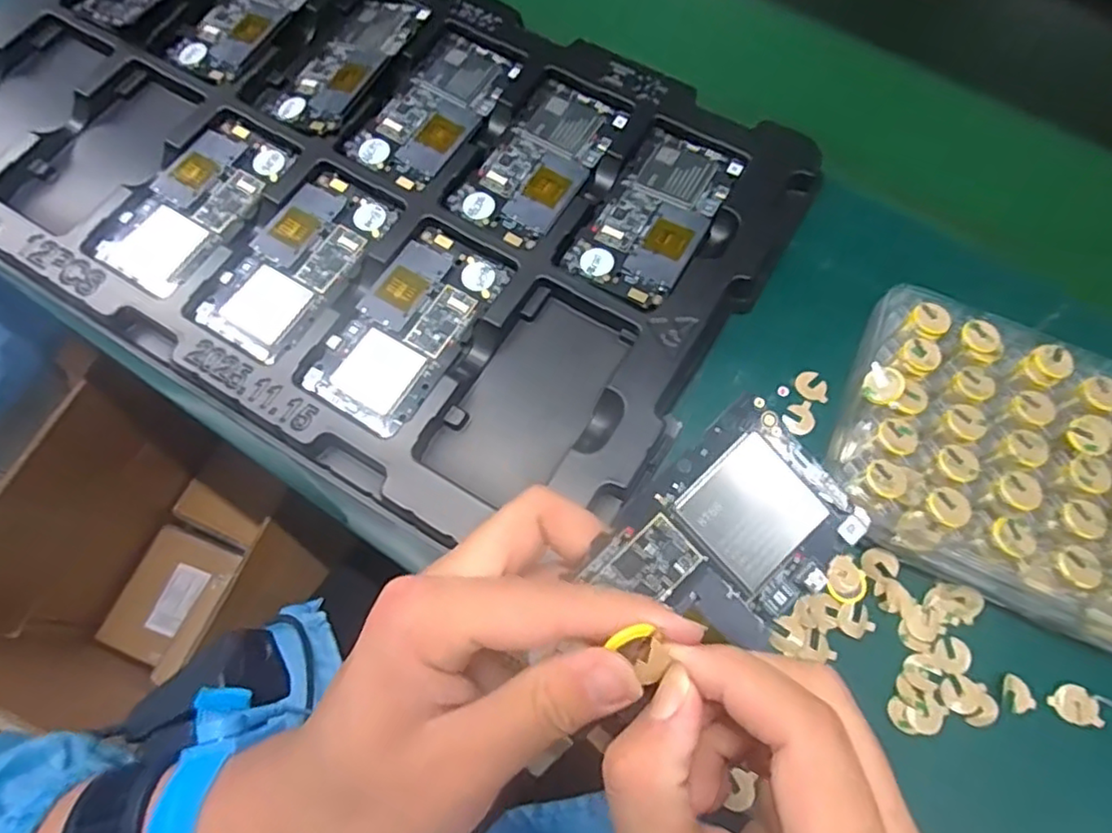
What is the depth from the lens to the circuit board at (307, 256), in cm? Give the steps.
Edges: (357, 186), (227, 343)
True span parallel to the image plane ≈ 12.5 cm
Apparent span = √((357 - 227)² + (343 - 186)²) = 204 px
Focal length ≈ 650 px
Distance from the camera = focal length · true span / apparent span = 650 · 12.5 / 204 = 39.8 cm
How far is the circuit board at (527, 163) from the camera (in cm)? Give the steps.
Edges: (581, 90), (478, 227)
True span parallel to the image plane ≈ 11.2 cm
Apparent span = √((581 - 478)² + (227 - 90)²) = 171 px
Distance from the camera = focal length · true span / apparent span = 650 · 11.2 / 171 = 42.6 cm
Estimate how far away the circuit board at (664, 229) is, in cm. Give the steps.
Edges: (700, 141), (608, 291)
True span parallel to the image plane ≈ 11.0 cm
Apparent span = √((700 - 608)² + (291 - 141)²) = 176 px
Distance from the camera = focal length · true span / apparent span = 650 · 11.0 / 176 = 40.6 cm
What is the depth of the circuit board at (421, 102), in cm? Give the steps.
Edges: (491, 48), (380, 173)
True span parallel to the image plane ≈ 11.3 cm
Apparent span = √((491 - 380)² + (173 - 48)²) = 167 px
Distance from the camera = focal length · true span / apparent span = 650 · 11.3 / 167 = 44.0 cm
